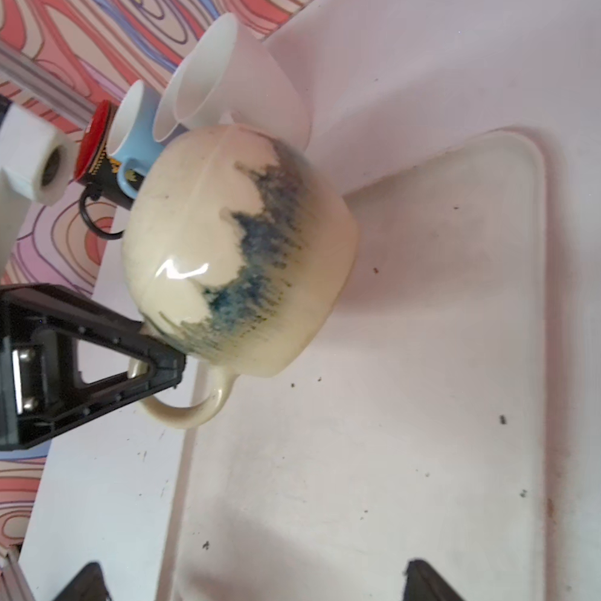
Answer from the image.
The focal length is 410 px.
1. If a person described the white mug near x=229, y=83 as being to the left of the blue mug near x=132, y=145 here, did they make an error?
Yes
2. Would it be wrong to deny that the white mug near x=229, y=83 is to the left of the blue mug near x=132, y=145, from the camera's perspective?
No
